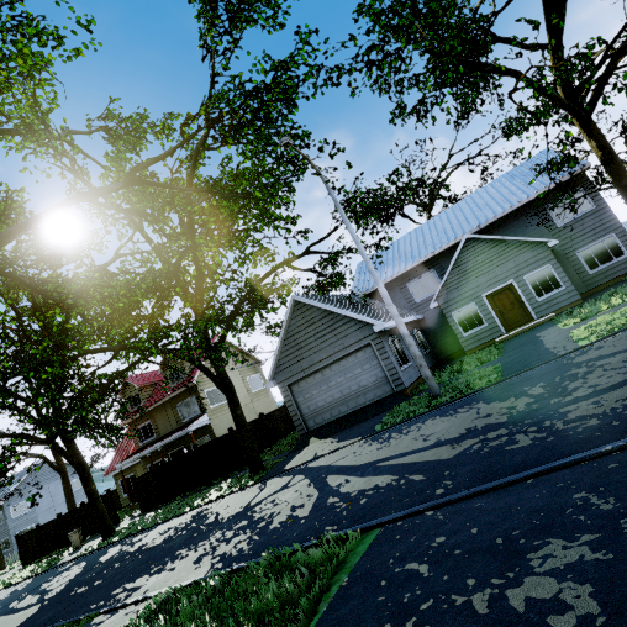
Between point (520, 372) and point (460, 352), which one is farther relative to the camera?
point (460, 352)

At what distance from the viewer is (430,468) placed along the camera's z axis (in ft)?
23.6

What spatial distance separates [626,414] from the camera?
17.2 feet

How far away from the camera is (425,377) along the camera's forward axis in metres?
13.7

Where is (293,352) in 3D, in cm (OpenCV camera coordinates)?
(-96, 187, 1993)

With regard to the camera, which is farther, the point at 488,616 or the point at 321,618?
the point at 321,618

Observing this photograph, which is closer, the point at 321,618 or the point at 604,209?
the point at 321,618

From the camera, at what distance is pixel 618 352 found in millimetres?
8243

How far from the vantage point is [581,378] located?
306 inches

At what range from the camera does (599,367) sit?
791 centimetres

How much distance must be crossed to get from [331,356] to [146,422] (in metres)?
20.2

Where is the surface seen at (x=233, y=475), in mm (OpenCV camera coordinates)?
(-3991, 8178, 21073)

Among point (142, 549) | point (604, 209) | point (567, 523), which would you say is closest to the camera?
point (567, 523)

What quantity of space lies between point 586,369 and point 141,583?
10.9 meters

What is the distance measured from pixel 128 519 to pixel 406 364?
20.3 metres

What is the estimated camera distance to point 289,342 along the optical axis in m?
20.0

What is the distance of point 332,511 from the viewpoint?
762cm

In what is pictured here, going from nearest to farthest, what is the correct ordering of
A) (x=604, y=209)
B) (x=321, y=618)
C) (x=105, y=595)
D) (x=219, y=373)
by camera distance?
(x=321, y=618)
(x=105, y=595)
(x=219, y=373)
(x=604, y=209)

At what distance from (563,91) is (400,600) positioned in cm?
1337

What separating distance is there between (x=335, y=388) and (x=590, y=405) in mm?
13452

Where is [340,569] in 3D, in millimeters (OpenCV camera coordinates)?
(341, 3107, 5085)

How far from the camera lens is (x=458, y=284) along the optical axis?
2078cm

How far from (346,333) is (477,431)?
10867 millimetres
